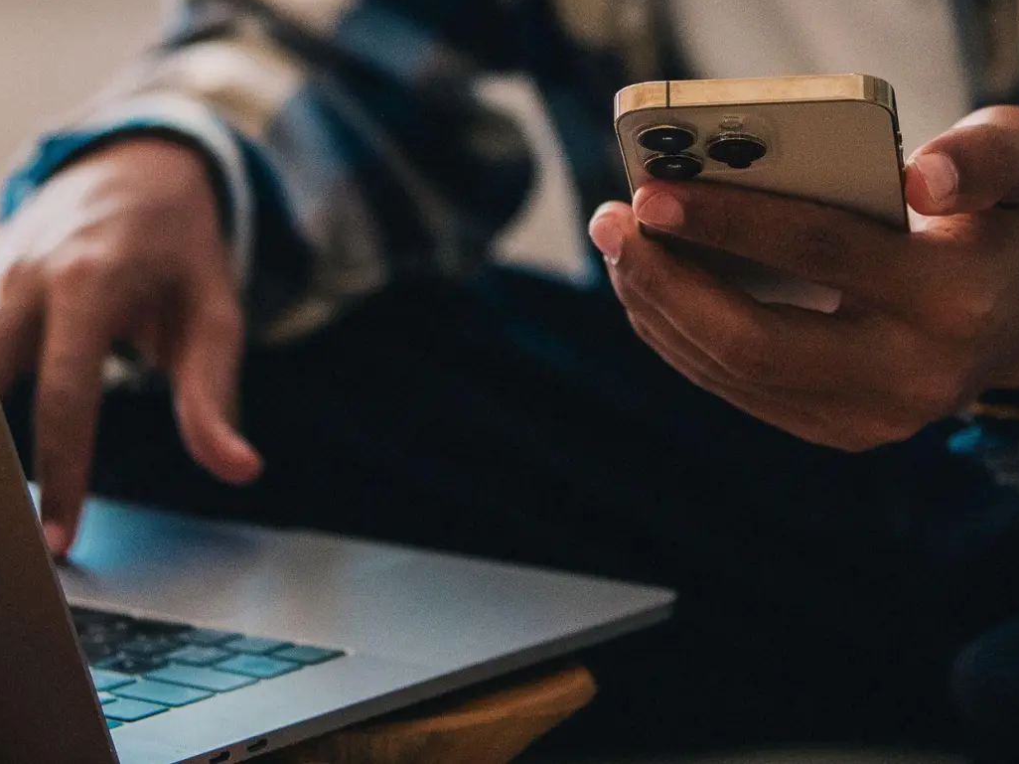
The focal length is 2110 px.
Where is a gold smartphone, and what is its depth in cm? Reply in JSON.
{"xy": [771, 149], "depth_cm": 55.0}
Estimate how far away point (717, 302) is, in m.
0.607
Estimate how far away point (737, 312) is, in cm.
60.8
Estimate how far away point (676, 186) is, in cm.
57.4
